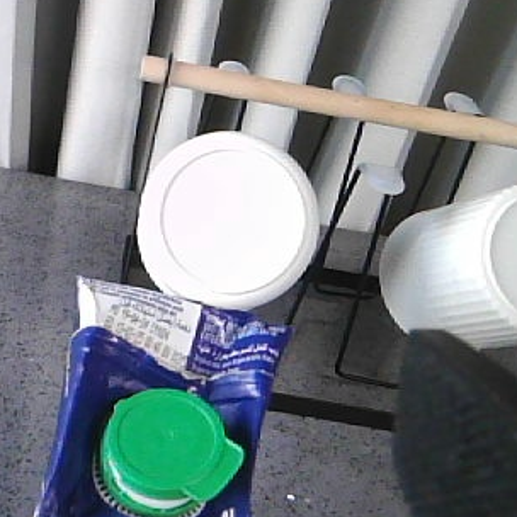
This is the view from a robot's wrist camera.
> After mirroring the image left-to-right, would the green cap at column 169, row 458 sit to the left or right of the white mug at column 509, row 267? Answer in JSON.
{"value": "right"}
> Which of the white mug at column 509, row 267 or the green cap at column 169, row 458 could be slid right, as the camera sees it, without getting any closer to the other? Answer in JSON.
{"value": "the white mug"}
